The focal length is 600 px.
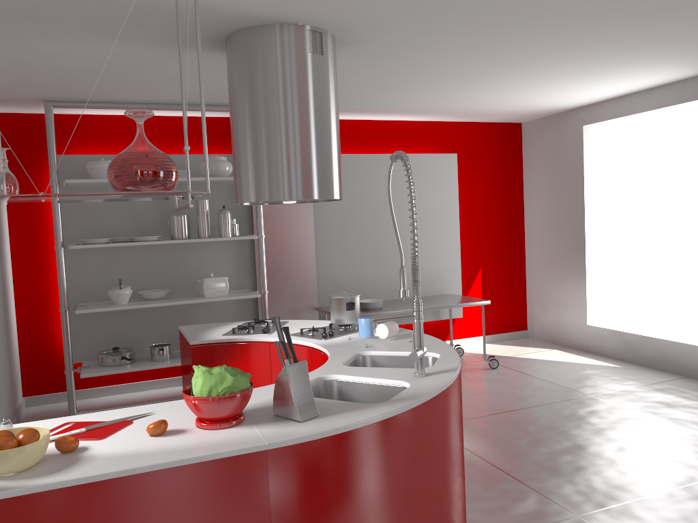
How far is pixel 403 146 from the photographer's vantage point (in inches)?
262

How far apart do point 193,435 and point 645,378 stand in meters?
4.73

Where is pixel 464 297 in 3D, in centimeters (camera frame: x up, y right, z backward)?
(-37, 119, -624)

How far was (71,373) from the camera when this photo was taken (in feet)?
16.2

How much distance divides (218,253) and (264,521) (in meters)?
4.10

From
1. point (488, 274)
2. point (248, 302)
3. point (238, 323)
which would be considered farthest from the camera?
point (488, 274)

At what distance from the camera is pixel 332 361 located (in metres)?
2.77

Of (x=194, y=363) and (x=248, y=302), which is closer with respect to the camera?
(x=194, y=363)

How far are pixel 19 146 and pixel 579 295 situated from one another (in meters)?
5.69

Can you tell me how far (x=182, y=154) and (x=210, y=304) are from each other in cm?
140

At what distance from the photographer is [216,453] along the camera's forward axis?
1722 millimetres

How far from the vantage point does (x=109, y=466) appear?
5.42ft

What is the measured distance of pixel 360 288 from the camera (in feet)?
20.4

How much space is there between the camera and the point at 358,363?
2.94 metres

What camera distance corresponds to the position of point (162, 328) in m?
5.52

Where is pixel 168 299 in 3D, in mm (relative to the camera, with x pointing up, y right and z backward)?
(-326, -1560, -5211)

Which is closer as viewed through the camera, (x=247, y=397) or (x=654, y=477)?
(x=247, y=397)

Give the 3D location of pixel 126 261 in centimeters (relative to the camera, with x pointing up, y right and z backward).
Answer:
(0, -198, -538)

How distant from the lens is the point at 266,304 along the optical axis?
5.52 m

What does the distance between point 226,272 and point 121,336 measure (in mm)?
1091

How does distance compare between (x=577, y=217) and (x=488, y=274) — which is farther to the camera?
(x=488, y=274)

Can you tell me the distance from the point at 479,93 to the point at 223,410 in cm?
430

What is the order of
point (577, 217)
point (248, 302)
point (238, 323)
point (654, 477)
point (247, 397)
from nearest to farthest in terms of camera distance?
point (247, 397) < point (654, 477) < point (238, 323) < point (248, 302) < point (577, 217)
